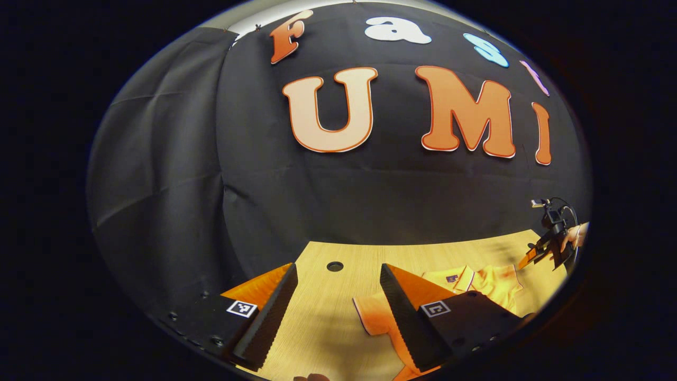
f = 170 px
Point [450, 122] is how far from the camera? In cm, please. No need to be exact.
I'd estimate 38 centimetres.
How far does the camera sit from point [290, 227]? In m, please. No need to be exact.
It's roughly 0.63 metres from the lens.
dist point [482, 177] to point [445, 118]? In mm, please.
About 254 millimetres apart.
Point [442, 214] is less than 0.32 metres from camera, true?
no
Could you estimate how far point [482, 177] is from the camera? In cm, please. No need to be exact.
Around 41 centimetres.
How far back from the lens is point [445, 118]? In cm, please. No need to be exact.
Roughly 38 centimetres from the viewpoint.
